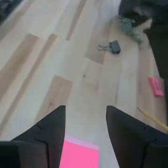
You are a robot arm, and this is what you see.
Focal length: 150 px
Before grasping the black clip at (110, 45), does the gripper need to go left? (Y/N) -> N
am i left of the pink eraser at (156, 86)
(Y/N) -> Y
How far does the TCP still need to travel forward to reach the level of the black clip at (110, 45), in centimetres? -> Roughly 29 cm ahead of the tips.
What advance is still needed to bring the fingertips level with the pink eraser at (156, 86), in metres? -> 0.23 m in the pointing direction.
